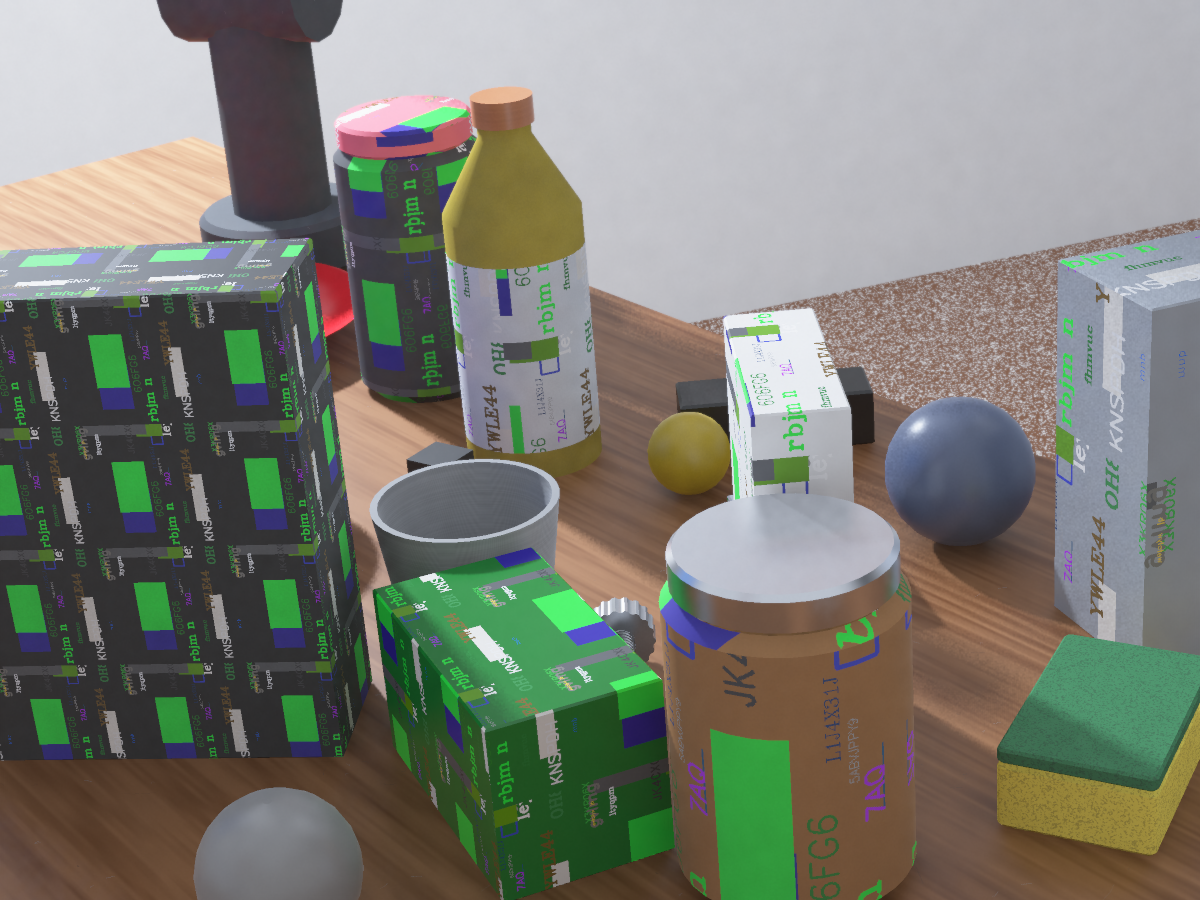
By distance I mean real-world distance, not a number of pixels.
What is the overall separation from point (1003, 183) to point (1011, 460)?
3.014 metres

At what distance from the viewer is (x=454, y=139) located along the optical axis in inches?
44.78

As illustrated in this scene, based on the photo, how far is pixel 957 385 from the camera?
3.434 m

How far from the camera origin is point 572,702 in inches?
29.58

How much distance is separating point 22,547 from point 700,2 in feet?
9.348

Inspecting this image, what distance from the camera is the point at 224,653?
85.0cm

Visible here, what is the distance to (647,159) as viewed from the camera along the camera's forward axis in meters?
3.627

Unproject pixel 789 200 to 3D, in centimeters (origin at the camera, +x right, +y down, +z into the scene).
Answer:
(32.3, -42.6, 374.7)

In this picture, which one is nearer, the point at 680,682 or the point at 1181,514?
the point at 680,682

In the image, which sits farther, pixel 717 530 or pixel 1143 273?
pixel 1143 273

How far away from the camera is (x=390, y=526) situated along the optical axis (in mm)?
901

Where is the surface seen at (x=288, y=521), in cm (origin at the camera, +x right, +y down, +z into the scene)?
(-11.7, 2.7, 82.2)

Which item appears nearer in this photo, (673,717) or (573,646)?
(673,717)

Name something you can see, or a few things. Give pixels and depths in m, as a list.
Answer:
- ball (960, 471): 0.949 m
- jar (790, 700): 0.703 m

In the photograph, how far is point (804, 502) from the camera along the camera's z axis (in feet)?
2.468

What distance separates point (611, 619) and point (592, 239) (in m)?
2.779

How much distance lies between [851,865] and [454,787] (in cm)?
15.0

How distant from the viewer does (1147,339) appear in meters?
0.818
